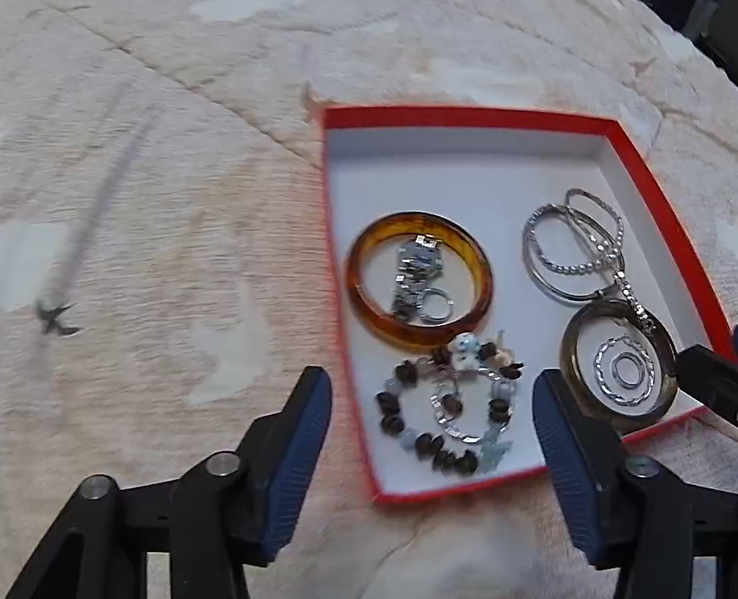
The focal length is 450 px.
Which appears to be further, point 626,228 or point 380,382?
point 626,228

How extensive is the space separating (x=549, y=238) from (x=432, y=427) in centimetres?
13.6

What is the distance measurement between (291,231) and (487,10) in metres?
0.367

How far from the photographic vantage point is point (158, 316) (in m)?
0.205

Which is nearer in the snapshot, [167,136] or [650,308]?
[650,308]

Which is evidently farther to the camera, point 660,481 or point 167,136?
point 167,136

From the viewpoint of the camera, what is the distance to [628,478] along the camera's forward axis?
6.7 centimetres

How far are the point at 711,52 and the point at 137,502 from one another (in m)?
1.254

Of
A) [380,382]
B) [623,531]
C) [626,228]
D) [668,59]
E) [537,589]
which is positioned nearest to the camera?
[623,531]

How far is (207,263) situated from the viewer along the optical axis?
22.1cm

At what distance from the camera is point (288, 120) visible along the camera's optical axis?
0.279 m

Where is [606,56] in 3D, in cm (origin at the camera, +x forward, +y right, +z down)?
(37.4, 24.2, -25.3)

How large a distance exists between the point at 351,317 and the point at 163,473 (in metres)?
0.115

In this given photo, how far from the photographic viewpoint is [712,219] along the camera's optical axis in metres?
0.263

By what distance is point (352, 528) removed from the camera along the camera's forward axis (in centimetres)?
16.7

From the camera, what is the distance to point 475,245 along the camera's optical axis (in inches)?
9.13

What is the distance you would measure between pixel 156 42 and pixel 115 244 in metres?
0.239

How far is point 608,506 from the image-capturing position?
0.065 meters

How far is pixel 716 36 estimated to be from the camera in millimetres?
703

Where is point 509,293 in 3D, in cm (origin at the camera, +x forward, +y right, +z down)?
(23.2, 7.4, -0.2)

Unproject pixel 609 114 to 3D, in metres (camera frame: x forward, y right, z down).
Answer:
(0.315, 0.198, -0.153)

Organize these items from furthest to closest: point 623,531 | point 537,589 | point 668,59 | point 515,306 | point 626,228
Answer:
point 668,59 → point 626,228 → point 515,306 → point 537,589 → point 623,531

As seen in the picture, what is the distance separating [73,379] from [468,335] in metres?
0.195
